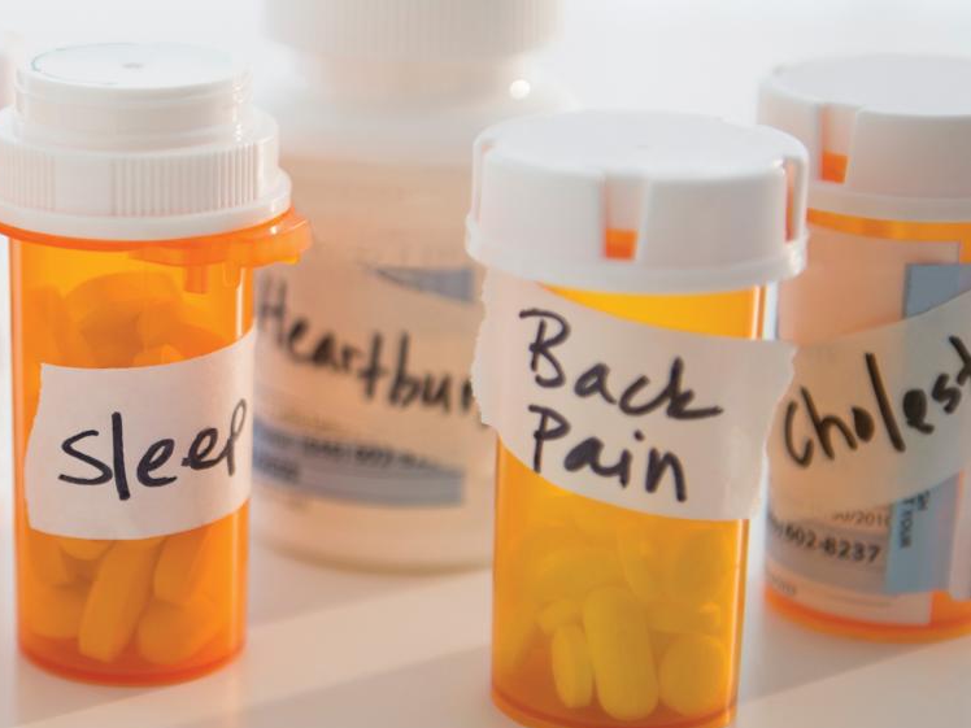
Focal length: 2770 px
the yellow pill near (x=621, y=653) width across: 8 mm
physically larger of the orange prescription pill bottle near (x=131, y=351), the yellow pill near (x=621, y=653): the orange prescription pill bottle
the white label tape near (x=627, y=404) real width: 23 mm
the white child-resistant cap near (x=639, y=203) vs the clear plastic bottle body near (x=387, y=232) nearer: the white child-resistant cap
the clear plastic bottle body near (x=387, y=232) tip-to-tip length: 73 mm
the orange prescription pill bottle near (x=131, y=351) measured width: 31 mm
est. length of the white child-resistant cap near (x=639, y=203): 40 mm
